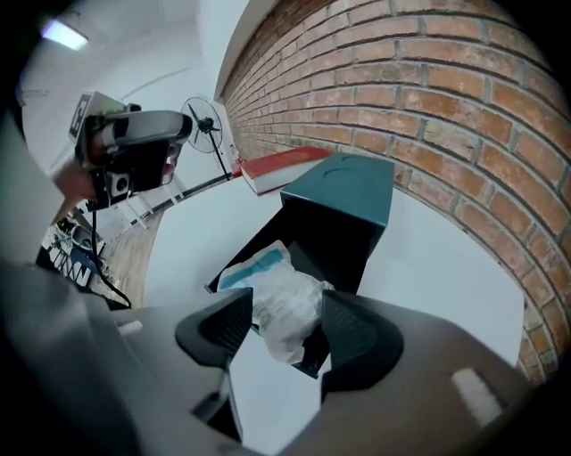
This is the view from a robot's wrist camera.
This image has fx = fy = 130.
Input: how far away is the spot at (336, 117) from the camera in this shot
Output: 13.3 in
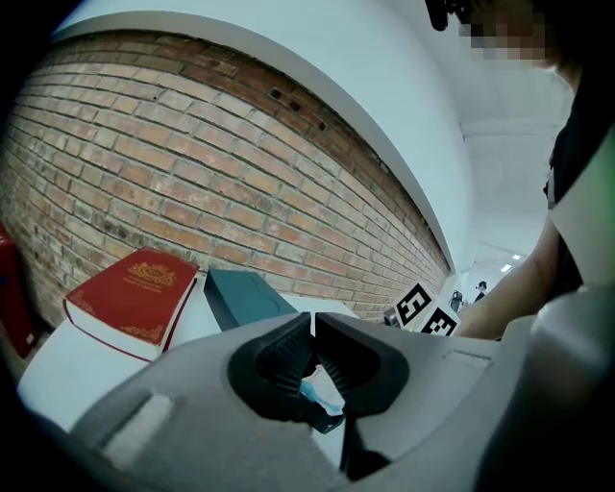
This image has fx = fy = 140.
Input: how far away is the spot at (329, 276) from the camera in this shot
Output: 24.1 in
